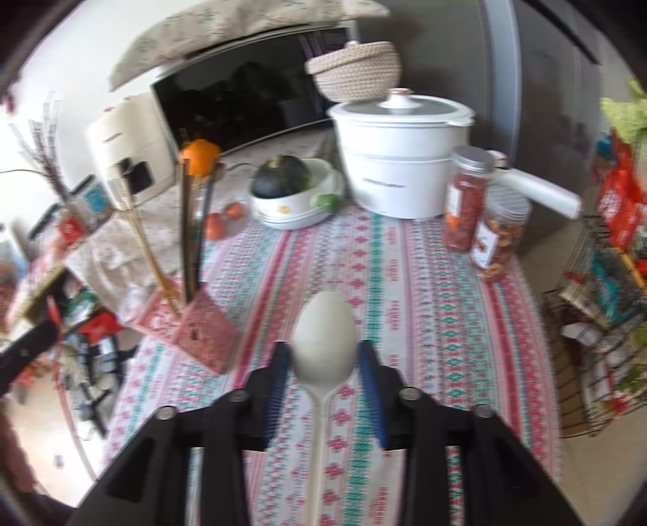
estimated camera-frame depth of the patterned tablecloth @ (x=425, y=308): 282 mm
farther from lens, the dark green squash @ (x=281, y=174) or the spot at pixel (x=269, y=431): the dark green squash @ (x=281, y=174)
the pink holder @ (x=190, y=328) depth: 224 mm
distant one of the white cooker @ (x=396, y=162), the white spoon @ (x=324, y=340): the white cooker
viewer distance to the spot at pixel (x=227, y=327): 284 mm
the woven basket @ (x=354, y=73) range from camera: 291 mm
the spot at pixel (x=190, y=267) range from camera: 212 mm
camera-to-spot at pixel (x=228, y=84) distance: 361 mm
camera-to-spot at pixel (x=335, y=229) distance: 404 mm
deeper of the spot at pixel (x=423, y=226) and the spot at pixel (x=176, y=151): the spot at pixel (x=176, y=151)
